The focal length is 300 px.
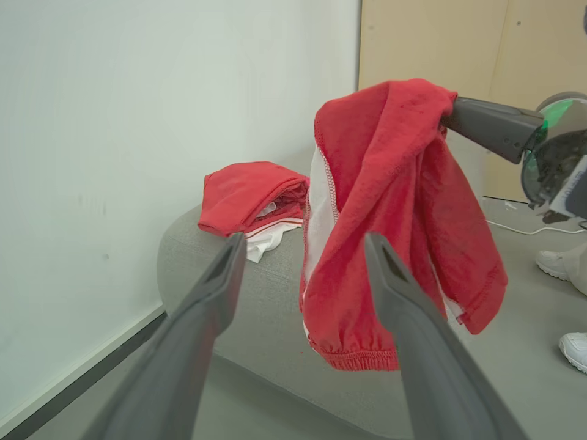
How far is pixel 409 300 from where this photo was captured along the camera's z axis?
0.083m

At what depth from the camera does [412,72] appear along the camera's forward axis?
1.409 metres

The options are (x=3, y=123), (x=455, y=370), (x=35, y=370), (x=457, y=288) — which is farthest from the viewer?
(x=35, y=370)

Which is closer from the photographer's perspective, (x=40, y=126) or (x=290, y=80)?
(x=40, y=126)

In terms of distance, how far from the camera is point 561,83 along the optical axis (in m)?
1.161

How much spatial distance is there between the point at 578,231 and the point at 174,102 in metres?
1.529

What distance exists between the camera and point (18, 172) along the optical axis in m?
0.460

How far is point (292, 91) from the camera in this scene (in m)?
1.070

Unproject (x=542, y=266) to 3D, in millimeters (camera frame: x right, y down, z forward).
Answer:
(821, 151, 916)

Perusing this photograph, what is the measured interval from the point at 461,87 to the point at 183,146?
4.261ft

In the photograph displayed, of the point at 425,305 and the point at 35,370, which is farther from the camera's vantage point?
the point at 35,370

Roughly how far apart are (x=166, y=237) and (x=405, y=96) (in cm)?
48.9

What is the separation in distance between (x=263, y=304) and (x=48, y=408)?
0.496 meters

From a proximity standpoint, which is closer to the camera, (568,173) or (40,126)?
(568,173)

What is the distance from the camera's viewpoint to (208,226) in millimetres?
452

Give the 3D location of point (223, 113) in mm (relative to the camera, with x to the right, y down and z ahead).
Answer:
(-186, -286, 806)

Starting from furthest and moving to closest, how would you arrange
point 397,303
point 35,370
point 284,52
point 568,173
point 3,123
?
point 284,52
point 35,370
point 3,123
point 568,173
point 397,303

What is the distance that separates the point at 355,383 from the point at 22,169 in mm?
607

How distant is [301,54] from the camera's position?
3.506ft

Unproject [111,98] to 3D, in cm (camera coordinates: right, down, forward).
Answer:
(-34.1, -22.8, 56.2)

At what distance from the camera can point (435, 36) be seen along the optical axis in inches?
51.91

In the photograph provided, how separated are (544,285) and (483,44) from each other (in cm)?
104.5

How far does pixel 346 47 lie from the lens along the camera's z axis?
1377 millimetres
